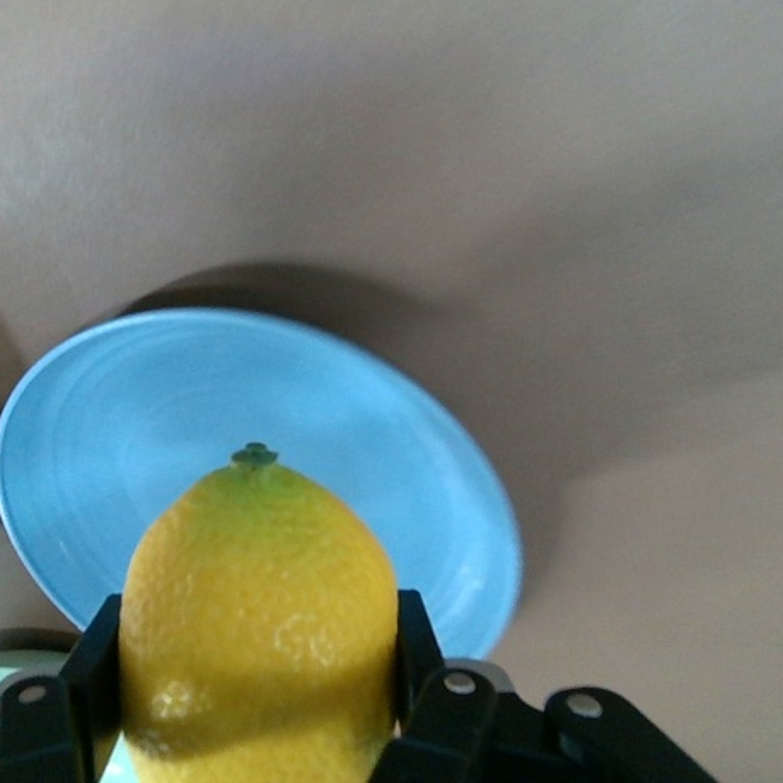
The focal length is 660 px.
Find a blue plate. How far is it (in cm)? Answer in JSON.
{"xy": [139, 406], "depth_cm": 25.4}
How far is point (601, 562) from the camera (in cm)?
25.0
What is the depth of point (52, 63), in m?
0.205
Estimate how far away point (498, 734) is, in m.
0.106
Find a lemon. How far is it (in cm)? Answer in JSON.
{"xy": [260, 621], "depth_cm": 11.9}
